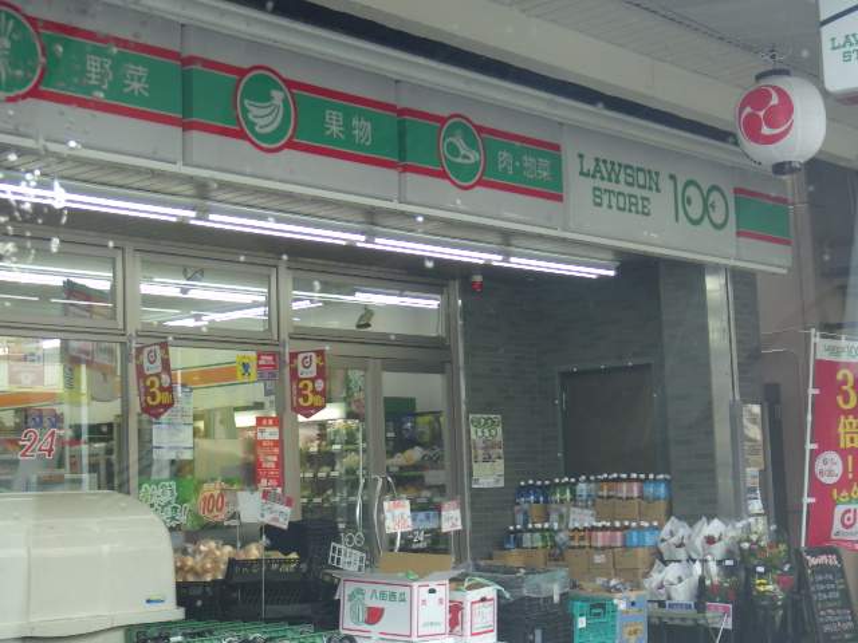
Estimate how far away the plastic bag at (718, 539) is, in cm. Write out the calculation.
Opposite edges: (716, 518), (716, 560)
Real size ≈ 26.4 cm
Apparent size = 560 − 518 = 42 px
Focal length ≈ 1540 px
Distance from the camera = focal length × real size / apparent size = 1540 × 26.4 / 42 = 968.0 cm
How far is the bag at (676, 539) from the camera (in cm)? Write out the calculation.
Opposite edges: (673, 516), (673, 561)
Real size ≈ 28.3 cm
Apparent size = 561 − 516 = 45 px
Distance from the camera = focal length × real size / apparent size = 1540 × 28.3 / 45 = 968.5 cm
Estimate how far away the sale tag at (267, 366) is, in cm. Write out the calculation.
Opposite edges: (267, 351), (267, 381)
Real size ≈ 18.6 cm
Apparent size = 381 − 351 = 30 px
Distance from the camera = focal length × real size / apparent size = 1540 × 18.6 / 30 = 954.8 cm
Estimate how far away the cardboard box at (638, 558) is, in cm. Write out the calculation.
Opposite edges: (614, 556), (658, 556)
Real size ≈ 29.2 cm
Apparent size = 658 − 614 = 44 px
Distance from the camera = focal length × real size / apparent size = 1540 × 29.2 / 44 = 1022.0 cm
